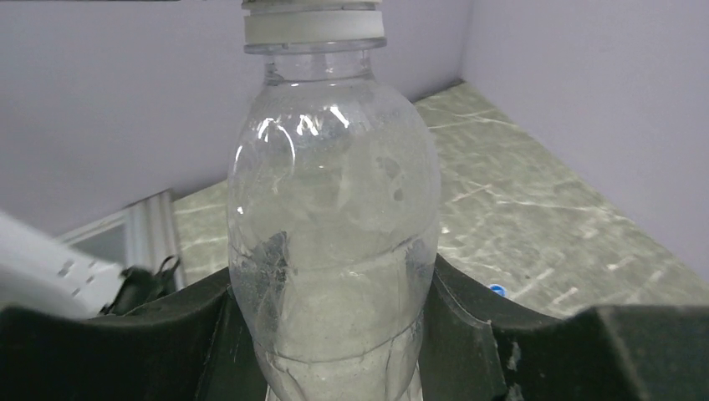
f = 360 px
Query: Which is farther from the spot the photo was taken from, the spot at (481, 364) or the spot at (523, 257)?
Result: the spot at (523, 257)
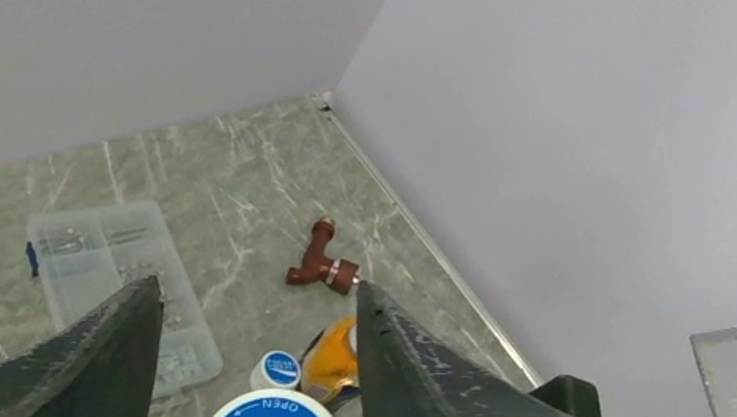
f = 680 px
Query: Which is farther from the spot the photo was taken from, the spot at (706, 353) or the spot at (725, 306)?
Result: the spot at (725, 306)
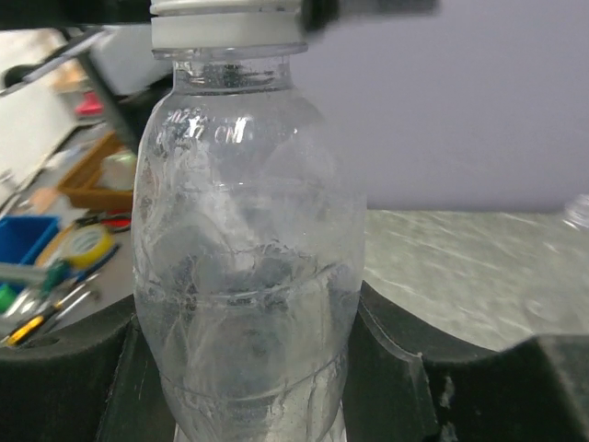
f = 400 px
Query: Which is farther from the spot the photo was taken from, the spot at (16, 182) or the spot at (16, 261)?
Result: the spot at (16, 182)
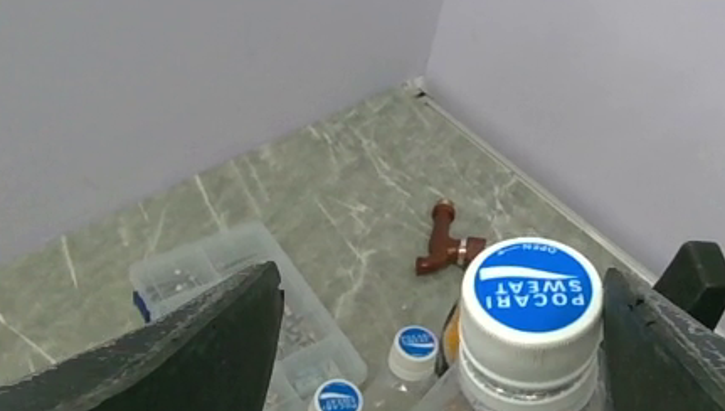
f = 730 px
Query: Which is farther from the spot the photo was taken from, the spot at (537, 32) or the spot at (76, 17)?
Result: the spot at (537, 32)
